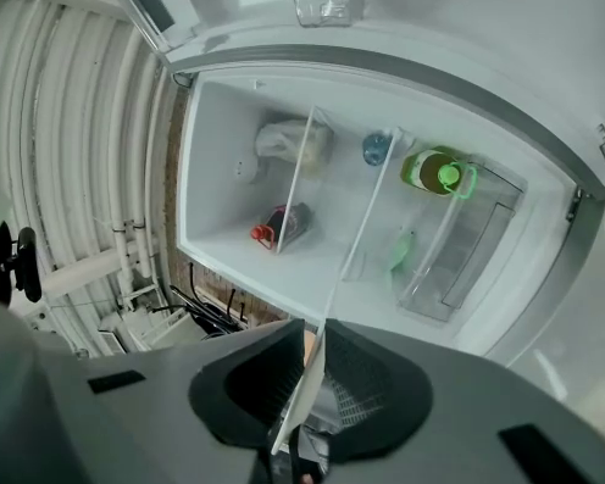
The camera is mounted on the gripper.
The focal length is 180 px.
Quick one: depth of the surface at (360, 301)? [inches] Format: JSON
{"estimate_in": 17.0}
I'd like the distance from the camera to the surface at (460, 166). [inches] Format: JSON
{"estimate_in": 10.2}
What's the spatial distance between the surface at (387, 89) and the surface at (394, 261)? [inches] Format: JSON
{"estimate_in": 19.7}
